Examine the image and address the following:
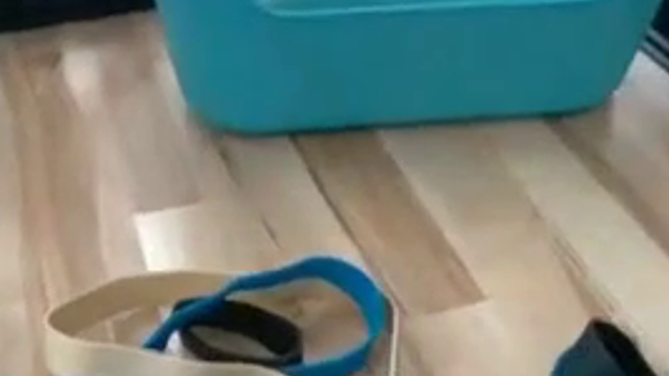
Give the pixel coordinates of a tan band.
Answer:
(144,367)

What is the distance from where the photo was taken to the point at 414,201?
0.390 m

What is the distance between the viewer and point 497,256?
0.361 m

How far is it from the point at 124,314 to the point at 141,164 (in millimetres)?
113

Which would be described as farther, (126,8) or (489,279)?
(126,8)

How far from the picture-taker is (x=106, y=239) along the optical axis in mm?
367

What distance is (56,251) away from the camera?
360 mm

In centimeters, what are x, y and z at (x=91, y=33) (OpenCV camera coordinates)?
(-15.2, -9.5, 51.5)

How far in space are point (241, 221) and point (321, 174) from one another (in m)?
0.051

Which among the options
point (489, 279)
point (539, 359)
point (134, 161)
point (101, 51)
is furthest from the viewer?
point (101, 51)

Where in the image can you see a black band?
[236, 339]

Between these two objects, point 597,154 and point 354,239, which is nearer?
point 354,239

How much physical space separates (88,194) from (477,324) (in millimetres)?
195

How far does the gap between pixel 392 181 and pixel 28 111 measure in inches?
8.04

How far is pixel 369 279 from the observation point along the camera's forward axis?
0.319m

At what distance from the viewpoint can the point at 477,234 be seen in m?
0.373

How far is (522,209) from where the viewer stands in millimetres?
388

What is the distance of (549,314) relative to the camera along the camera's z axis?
334 mm

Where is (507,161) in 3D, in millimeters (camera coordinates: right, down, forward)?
(87, -12, 417)
